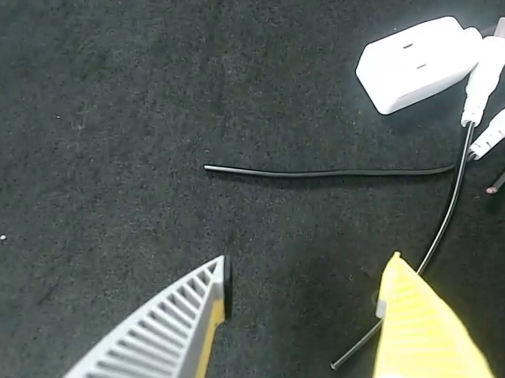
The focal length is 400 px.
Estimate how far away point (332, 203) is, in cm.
18.5
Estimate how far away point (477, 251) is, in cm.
17.8
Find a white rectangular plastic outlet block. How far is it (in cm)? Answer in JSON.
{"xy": [408, 66], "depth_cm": 18.4}
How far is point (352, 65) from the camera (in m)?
0.202
